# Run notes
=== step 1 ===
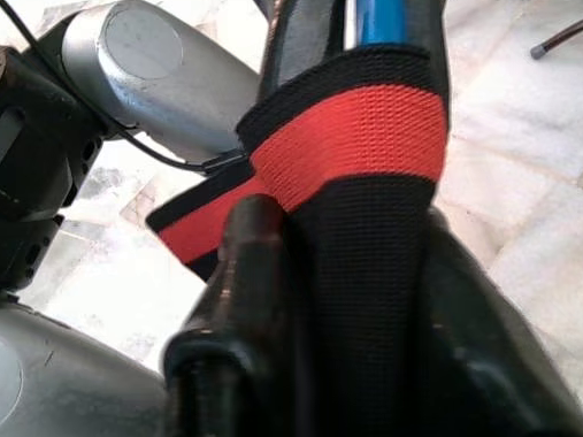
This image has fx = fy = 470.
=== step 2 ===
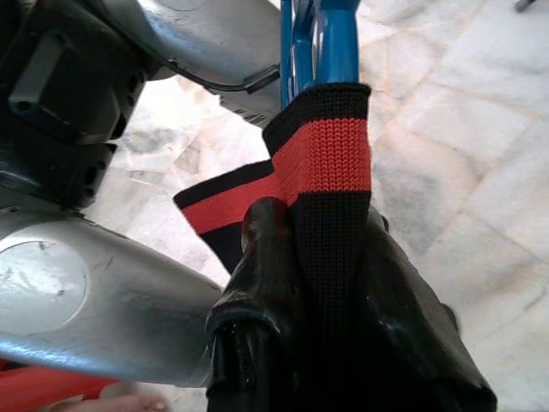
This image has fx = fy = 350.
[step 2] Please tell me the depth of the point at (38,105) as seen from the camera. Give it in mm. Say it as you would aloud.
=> two hundred one millimetres
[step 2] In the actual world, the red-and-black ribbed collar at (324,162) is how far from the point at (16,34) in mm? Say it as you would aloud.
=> two hundred twenty-four millimetres
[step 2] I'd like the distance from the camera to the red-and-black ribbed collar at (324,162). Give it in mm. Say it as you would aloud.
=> sixty millimetres
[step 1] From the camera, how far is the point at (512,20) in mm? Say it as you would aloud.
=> one thousand thirty-eight millimetres
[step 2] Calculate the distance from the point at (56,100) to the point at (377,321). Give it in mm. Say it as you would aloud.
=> two hundred thirty-two millimetres
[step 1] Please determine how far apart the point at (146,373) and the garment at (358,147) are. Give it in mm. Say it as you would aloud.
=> two hundred eighty-five millimetres
